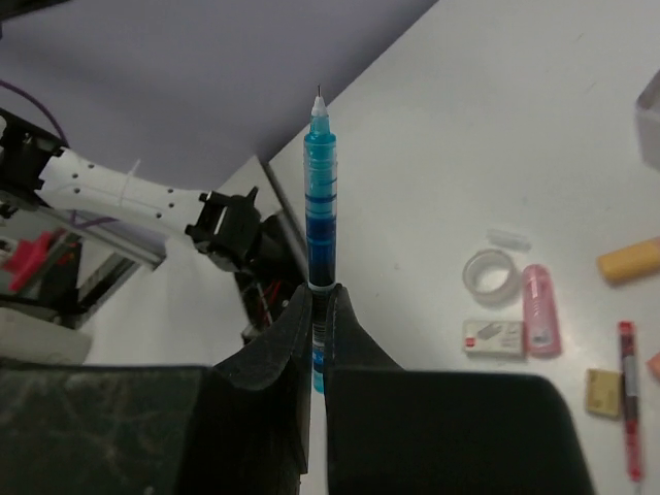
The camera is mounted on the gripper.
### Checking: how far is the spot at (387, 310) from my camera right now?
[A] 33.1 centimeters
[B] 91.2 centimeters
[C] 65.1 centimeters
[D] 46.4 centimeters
[D]

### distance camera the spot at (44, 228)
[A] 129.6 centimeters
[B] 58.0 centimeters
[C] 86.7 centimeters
[A]

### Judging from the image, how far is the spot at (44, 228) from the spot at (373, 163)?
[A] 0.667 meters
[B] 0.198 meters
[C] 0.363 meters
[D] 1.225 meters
[D]

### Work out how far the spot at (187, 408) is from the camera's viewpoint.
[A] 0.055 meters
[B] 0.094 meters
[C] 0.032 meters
[C]

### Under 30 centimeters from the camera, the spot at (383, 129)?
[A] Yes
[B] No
[B]

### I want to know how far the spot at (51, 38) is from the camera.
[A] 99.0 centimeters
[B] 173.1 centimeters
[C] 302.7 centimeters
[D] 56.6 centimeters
[D]

